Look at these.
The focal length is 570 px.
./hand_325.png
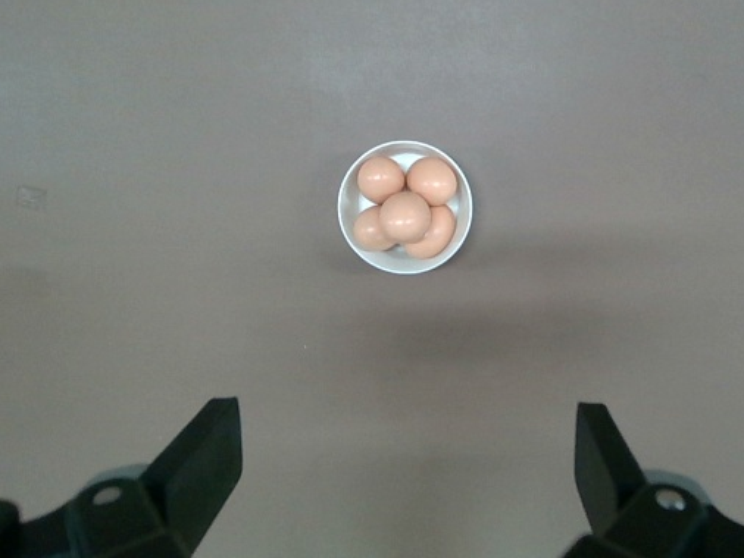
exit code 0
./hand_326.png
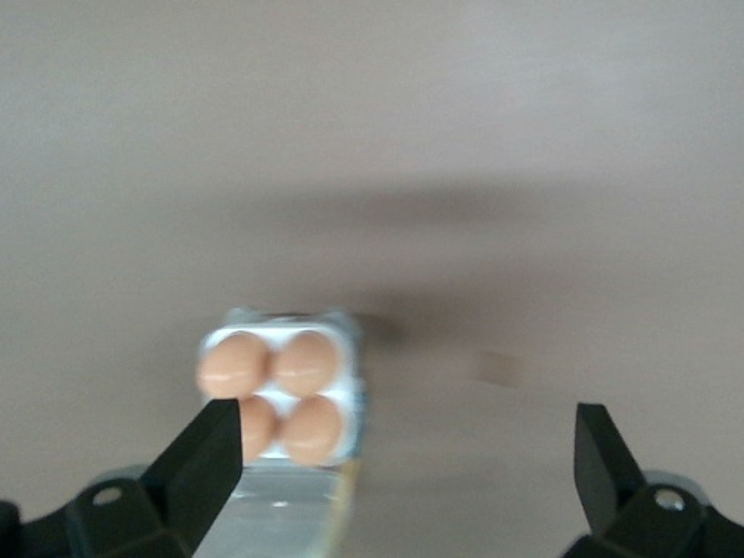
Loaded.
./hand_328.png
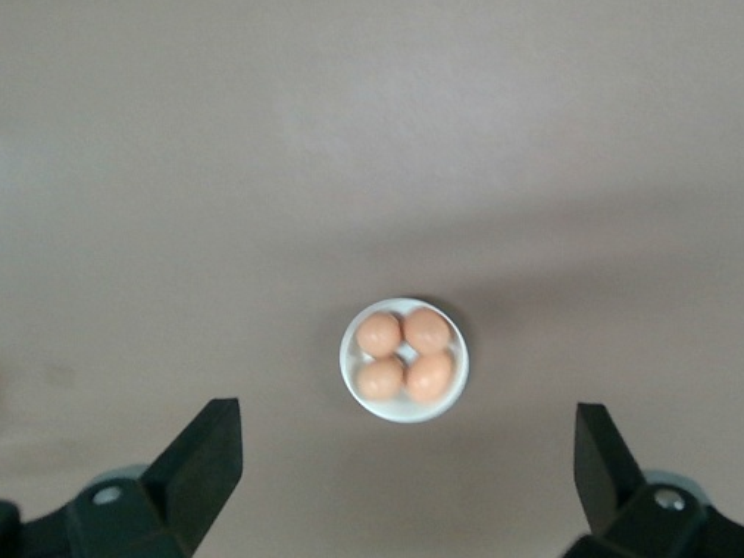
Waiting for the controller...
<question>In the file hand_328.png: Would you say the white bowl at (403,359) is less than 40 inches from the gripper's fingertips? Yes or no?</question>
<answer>yes</answer>
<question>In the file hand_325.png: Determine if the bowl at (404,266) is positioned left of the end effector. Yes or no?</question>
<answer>yes</answer>
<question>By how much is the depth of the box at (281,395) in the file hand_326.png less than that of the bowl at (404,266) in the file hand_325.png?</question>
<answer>5.1 inches</answer>
